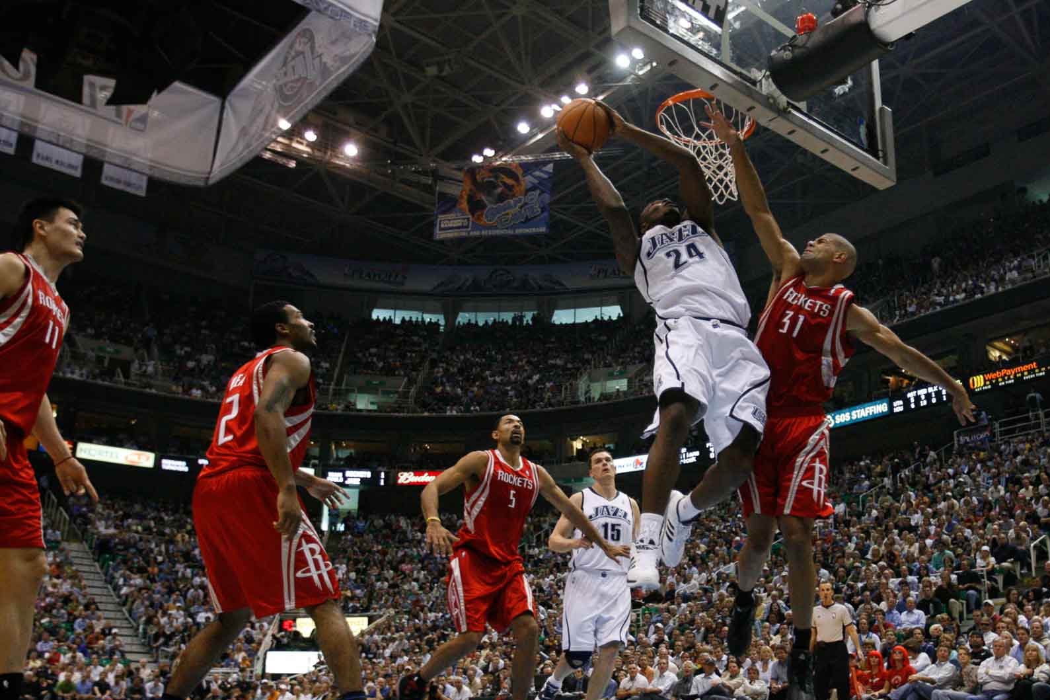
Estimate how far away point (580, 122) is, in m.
4.26
